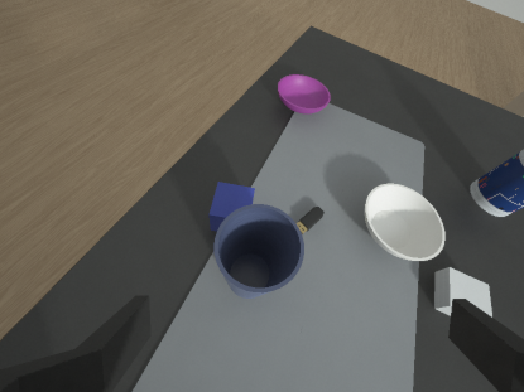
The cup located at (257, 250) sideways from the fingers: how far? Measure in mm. Left 29 mm.
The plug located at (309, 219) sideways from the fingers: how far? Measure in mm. Right 31 mm.
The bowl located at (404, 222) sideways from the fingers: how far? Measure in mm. Right 162 mm.
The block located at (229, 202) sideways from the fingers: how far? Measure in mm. Left 59 mm.
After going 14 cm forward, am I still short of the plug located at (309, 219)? Yes.
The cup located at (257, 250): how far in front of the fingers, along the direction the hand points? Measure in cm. 16.8 cm.
